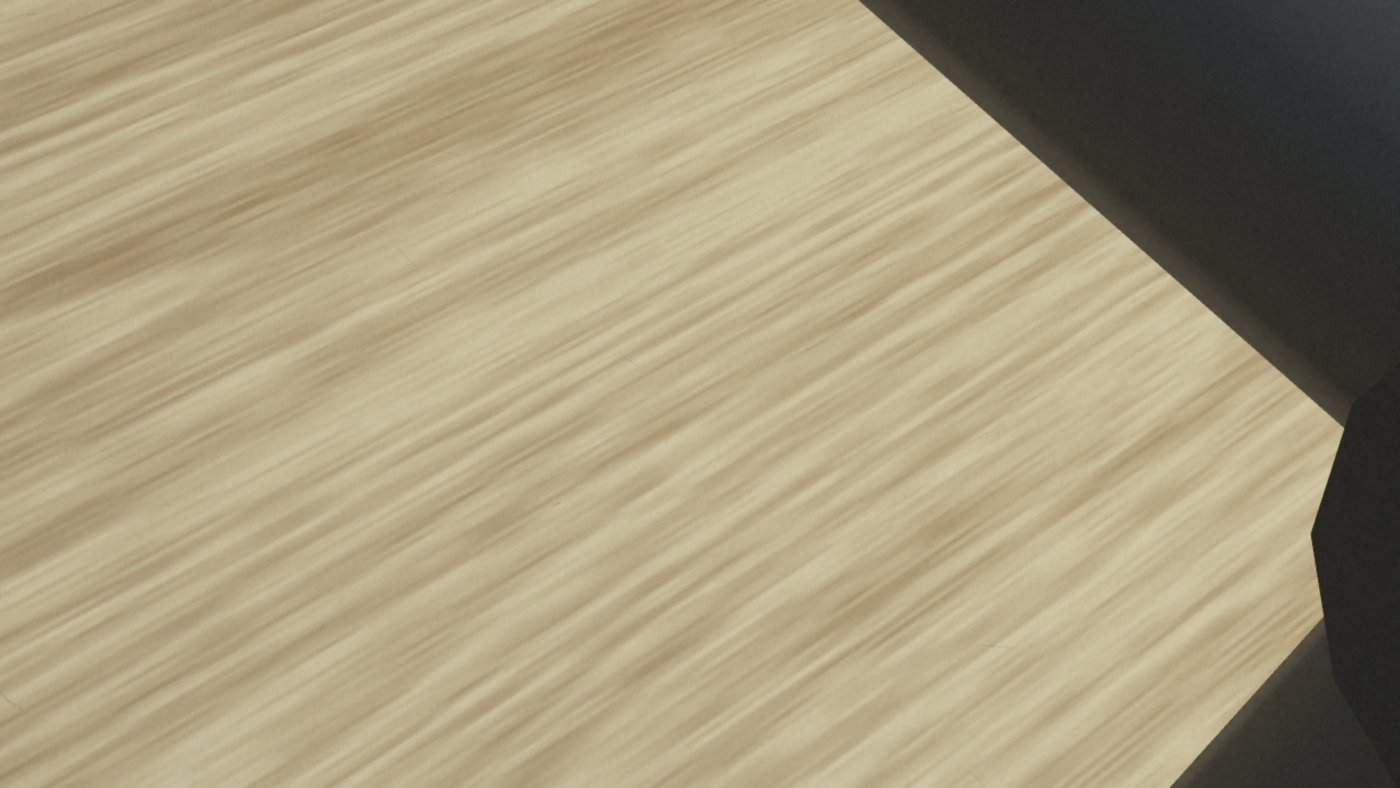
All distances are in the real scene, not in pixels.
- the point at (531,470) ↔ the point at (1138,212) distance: 40.2 cm
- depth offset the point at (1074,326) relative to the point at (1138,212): 48.9 cm
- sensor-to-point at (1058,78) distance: 38.8 cm
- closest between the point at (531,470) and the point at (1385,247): the point at (1385,247)
